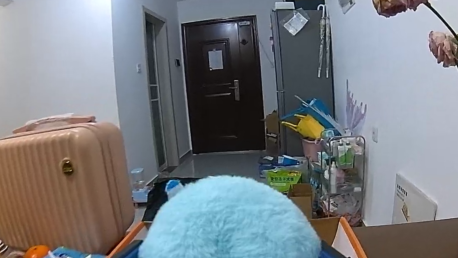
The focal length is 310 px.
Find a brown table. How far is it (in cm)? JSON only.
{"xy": [414, 247], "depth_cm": 45.5}
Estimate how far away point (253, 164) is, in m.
4.237
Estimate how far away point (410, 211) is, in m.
1.173
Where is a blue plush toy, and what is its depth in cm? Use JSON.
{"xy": [229, 251], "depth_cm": 12.4}
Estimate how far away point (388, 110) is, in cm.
144.2
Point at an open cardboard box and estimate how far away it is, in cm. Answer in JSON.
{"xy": [351, 238], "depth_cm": 38.6}
